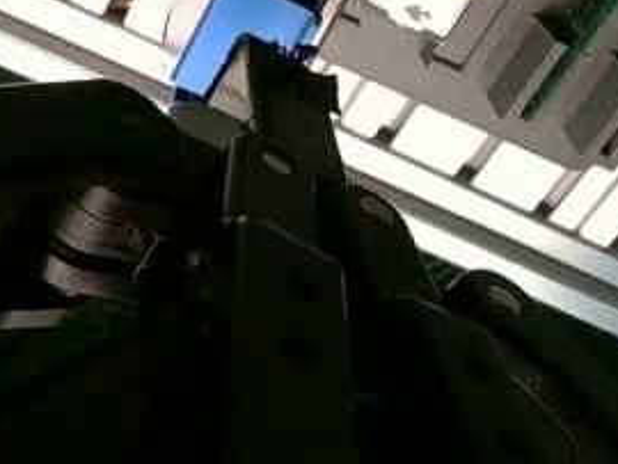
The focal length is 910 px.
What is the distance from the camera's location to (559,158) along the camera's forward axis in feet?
1.241

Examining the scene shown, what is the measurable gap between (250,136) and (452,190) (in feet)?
0.904

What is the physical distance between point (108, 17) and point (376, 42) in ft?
0.333

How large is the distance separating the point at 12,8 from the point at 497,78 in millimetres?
186

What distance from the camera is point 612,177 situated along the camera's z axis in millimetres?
393

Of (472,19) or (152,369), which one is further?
(472,19)

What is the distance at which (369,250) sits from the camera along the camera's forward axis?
0.392 feet

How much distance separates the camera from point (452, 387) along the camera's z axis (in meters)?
0.092

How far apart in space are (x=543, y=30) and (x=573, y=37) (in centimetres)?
1.1

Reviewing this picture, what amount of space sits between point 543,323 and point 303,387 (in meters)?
0.054

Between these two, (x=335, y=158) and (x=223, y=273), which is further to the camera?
(x=335, y=158)

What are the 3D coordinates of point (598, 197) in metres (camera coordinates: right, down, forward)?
(0.120, -0.015, 0.399)

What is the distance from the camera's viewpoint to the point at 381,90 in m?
0.361

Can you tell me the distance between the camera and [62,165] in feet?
0.326

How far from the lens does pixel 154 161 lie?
10.9 centimetres

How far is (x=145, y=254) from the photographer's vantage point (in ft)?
0.371

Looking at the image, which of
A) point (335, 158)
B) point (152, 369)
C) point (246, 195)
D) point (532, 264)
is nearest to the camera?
point (152, 369)

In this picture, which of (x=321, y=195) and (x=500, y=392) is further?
(x=321, y=195)

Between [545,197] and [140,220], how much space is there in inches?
12.33

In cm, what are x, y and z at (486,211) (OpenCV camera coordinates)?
(7.4, -0.9, 39.9)

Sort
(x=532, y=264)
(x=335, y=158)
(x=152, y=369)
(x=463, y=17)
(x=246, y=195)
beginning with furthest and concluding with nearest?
(x=532, y=264), (x=463, y=17), (x=335, y=158), (x=246, y=195), (x=152, y=369)

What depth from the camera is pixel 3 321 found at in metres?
0.100

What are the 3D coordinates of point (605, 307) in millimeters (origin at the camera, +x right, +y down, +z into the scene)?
(132, 33, 431)
